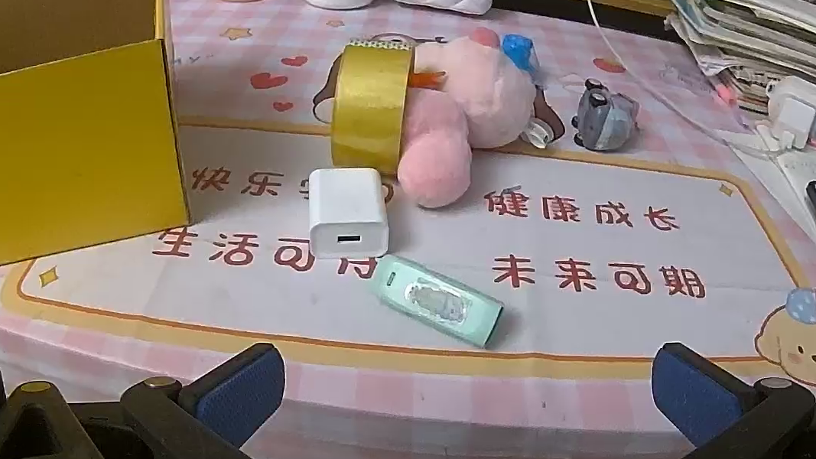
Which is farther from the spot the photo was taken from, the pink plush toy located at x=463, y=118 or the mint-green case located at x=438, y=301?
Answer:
the pink plush toy
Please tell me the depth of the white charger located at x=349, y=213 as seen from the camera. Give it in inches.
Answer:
around 12.2 inches
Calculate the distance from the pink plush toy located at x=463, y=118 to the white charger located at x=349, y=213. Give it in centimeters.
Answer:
around 10.4 centimeters
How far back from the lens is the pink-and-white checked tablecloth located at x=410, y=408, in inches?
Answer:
around 9.8 inches
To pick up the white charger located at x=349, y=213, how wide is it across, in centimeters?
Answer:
around 4.3 centimeters
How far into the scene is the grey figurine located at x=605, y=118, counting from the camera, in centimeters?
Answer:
around 43.2 centimeters
